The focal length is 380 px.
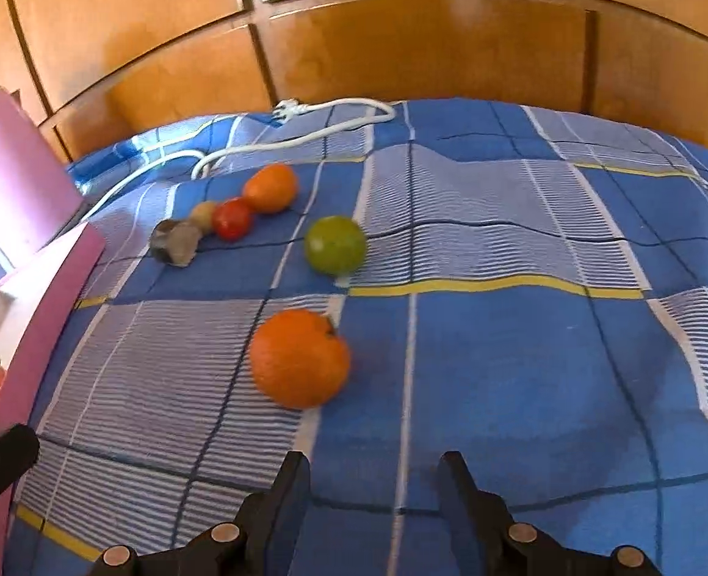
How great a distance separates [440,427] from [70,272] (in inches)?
11.45

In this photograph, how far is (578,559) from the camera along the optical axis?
5.6 cm

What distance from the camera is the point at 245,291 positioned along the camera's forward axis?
0.21 meters

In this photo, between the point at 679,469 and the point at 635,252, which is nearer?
the point at 679,469

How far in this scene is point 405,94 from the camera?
41.5 cm

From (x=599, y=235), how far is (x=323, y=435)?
0.20 m

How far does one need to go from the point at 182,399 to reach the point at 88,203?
422 millimetres

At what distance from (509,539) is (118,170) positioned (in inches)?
24.39

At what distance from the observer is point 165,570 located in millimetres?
57

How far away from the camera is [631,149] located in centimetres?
28.7

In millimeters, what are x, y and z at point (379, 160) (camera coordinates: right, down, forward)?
(19, -102, 286)

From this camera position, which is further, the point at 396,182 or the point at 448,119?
the point at 448,119

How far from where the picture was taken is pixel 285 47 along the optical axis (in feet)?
1.27

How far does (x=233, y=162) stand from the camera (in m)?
0.33

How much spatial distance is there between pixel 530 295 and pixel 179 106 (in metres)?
0.50

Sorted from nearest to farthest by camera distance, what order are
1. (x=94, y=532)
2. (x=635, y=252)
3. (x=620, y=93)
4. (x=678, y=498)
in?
(x=678, y=498)
(x=94, y=532)
(x=635, y=252)
(x=620, y=93)

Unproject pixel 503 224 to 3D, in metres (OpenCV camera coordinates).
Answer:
(0.089, -0.041, 0.214)

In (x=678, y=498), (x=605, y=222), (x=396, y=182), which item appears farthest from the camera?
(x=396, y=182)

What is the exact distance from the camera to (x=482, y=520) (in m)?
0.07

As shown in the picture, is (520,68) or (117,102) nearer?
(520,68)

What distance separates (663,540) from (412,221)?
206 mm

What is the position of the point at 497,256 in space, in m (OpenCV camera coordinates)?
(0.077, -0.019, 0.194)

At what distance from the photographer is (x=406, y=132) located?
306 mm
